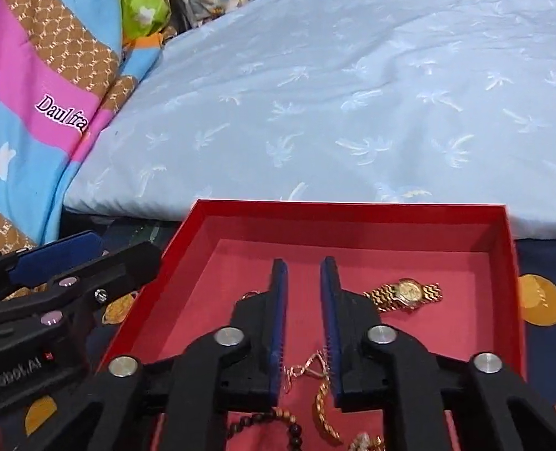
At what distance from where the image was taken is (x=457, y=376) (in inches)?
2.63

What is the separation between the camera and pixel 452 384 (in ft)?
0.213

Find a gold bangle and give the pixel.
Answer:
[321,413]

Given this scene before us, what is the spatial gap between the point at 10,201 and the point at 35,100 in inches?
7.40

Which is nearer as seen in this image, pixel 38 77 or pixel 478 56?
pixel 478 56

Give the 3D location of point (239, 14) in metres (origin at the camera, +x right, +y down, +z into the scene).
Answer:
(-0.106, -0.529, 0.749)

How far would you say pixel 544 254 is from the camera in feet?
0.638

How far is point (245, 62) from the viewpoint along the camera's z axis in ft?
1.687

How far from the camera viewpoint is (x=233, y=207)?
10.85 inches

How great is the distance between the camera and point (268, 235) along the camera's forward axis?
282mm

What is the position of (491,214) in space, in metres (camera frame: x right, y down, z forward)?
(0.139, -0.004, 0.195)

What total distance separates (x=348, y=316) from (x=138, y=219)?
337 millimetres

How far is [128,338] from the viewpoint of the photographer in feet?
0.709

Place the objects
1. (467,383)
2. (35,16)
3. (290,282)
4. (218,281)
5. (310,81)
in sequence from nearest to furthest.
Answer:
(467,383) → (290,282) → (218,281) → (310,81) → (35,16)

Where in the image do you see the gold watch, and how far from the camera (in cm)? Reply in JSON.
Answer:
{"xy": [404, 292], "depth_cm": 21.4}

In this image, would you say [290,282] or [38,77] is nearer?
[290,282]

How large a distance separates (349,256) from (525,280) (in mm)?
134

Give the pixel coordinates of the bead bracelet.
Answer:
(268, 450)

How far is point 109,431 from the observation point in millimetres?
51

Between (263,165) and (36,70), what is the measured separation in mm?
484
